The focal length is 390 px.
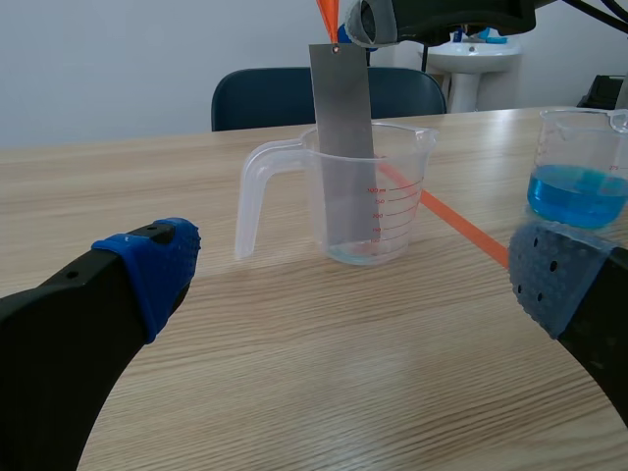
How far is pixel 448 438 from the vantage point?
16.8 centimetres

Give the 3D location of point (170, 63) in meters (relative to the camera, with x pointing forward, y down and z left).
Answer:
(1.165, -0.546, 0.448)

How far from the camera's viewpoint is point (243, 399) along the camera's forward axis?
7.26 inches

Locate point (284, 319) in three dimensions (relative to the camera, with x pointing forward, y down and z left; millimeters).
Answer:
(234, 47, 20)

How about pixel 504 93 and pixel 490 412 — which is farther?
pixel 504 93

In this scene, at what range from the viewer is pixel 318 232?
11.28 inches

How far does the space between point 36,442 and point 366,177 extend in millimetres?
200

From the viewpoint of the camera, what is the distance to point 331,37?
0.285 m

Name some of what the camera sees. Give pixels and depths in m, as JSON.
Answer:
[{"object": "cup", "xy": [392, 187], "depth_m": 0.240}]

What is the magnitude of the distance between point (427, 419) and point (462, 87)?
8.032 feet

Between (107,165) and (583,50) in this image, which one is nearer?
(107,165)

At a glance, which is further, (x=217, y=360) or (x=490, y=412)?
(x=217, y=360)

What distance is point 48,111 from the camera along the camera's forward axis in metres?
1.008

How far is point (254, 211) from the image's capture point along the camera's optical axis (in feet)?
0.860

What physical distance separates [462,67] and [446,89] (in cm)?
25.5

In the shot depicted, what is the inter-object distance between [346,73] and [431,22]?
11.7 cm

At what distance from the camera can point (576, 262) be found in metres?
0.082

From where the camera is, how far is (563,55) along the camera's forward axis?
2.174 meters
